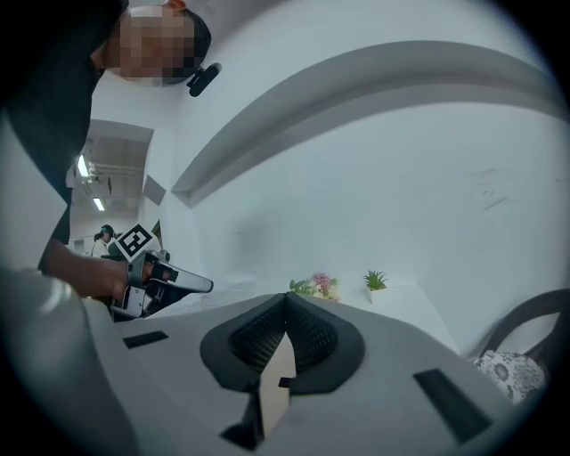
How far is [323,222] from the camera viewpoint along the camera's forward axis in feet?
1.48

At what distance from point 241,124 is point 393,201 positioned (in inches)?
24.90

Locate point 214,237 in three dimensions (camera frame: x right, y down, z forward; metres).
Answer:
(-0.460, 0.069, 0.803)

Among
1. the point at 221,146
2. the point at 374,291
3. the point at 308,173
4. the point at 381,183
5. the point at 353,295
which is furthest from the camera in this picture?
the point at 221,146

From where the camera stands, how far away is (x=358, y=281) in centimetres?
39.6

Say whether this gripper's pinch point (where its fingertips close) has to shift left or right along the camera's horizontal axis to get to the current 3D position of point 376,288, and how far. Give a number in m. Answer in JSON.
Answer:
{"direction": "right", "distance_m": 0.261}

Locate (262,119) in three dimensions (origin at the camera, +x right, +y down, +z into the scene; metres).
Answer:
(-0.100, -0.447, 0.474)

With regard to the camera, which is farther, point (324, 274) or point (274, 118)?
point (274, 118)

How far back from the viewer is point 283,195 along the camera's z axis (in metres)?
0.52

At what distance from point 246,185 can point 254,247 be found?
0.978 feet

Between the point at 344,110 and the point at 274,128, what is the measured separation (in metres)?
0.30

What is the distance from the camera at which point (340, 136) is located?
392 mm

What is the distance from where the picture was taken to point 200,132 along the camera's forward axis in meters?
0.57

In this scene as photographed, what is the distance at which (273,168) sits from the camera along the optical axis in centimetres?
53.7

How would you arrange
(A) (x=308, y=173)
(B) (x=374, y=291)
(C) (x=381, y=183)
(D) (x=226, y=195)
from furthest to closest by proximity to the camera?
1. (D) (x=226, y=195)
2. (A) (x=308, y=173)
3. (C) (x=381, y=183)
4. (B) (x=374, y=291)

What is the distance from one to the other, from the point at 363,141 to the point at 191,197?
3.934 ft

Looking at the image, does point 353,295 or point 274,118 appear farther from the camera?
point 274,118

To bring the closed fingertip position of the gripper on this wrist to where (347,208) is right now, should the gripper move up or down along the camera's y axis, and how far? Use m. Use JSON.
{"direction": "up", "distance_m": 0.110}

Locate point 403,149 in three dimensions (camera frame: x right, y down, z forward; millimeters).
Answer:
(354, -235, 299)

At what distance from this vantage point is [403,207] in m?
0.32

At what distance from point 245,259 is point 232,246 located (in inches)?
4.70

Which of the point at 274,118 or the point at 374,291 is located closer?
the point at 374,291

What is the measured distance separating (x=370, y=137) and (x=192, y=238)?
1.26m

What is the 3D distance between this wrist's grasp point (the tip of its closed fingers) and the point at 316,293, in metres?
0.29

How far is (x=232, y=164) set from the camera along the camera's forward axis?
2.189 ft

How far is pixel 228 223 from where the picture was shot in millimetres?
714

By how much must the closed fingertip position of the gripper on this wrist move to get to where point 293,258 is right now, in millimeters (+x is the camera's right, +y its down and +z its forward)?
(36, 73, 413)
